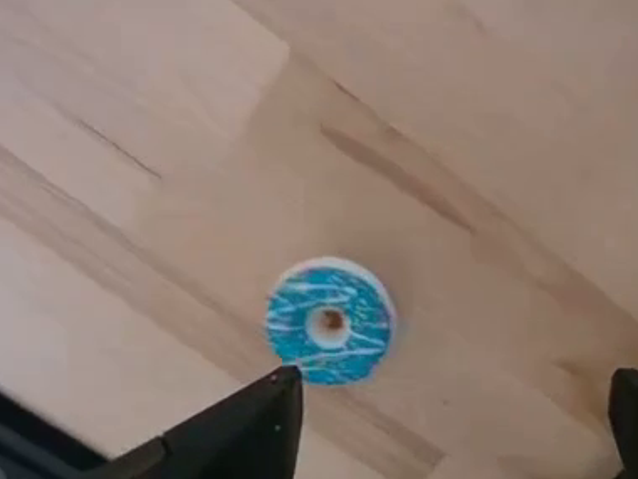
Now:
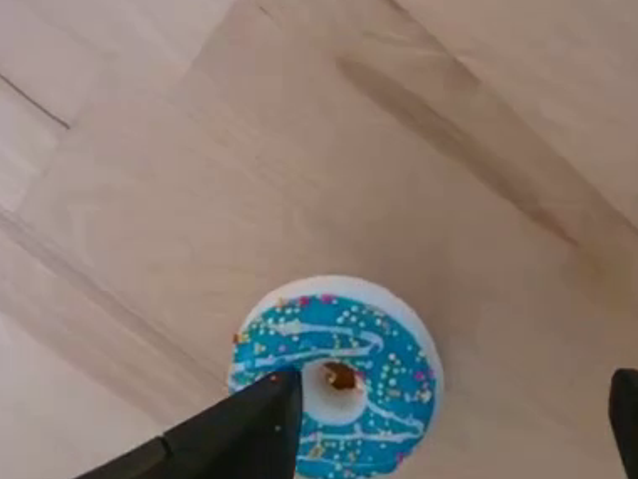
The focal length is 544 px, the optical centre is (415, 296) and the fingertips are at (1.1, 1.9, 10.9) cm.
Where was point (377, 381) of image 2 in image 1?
[354, 316]
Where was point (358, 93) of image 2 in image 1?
[335, 148]
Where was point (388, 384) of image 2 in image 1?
[361, 318]
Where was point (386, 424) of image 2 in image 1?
[362, 343]
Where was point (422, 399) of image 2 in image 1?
[382, 326]
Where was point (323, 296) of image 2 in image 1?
[320, 267]
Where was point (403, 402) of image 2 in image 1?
[371, 329]
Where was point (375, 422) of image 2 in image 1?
[355, 343]
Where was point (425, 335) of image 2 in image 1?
[382, 288]
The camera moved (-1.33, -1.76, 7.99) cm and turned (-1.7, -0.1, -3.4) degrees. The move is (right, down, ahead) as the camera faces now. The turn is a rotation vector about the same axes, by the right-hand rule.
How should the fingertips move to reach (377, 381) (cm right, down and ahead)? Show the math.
Match in image 1: (354, 316)
Lens distortion: small
With the camera's turn undone = (354, 316) rotated by (1.7, 0.1, 3.4) degrees = (354, 296)
Parallax in y = 296 − 381 = -85 px
Pixels from centre = 296 − 296 = 0 px
Depth = (focal length × move down − pixels from centre × move ahead) ÷ parallax = (544 × (-1.76) − 0 × 7.99) ÷ (-85) = (-957.44 − 0) ÷ (-85) = -957.44 ÷ (-85) = 11.3 cm
Right of the camera = (x − centre x) × depth ÷ focal length = (377 − 415) × 11.3 ÷ 544 = -0.8 cm
Down from the camera = (y − centre y) × depth ÷ focal length = (381 − 296) × 11.3 ÷ 544 = 1.8 cm
Offset = (right, down, depth) − fingertips = (-0.8, 1.8, 11.3) − (1.1, 1.9, 10.9) = (-1.9, -0.1, 0.4) cm
If I closed now, would that point be between the fingertips? yes
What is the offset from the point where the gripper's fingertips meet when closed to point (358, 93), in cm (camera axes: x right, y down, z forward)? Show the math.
Match in image 1: (335, 148)
Lens distortion: small
With the camera's turn undone = (335, 148) rotated by (1.7, 0.1, 3.4) degrees = (345, 126)
Parallax in y = 126 − 93 = 33 px
Pixels from centre = 126 − 296 = -170 px
Depth = (focal length × move down − pixels from centre × move ahead) ÷ parallax = (544 × (-1.76) − (-170) × 7.99) ÷ 33 = (-957.44 − (-1358.3)) ÷ 33 = 400.86 ÷ 33 = 12.1 cm
Right of the camera = (x − centre x) × depth ÷ focal length = (358 − 415) × 12.1 ÷ 544 = -1.3 cm
Down from the camera = (y − centre y) × depth ÷ focal length = (93 − 296) × 12.1 ÷ 544 = -4.5 cm
Offset = (right, down, depth) − fingertips = (-1.3, -4.5, 12.1) − (1.1, 1.9, 10.9) = (-2.4, -6.4, 1.2) cm
If I closed now, would that point be between the fingertips? no
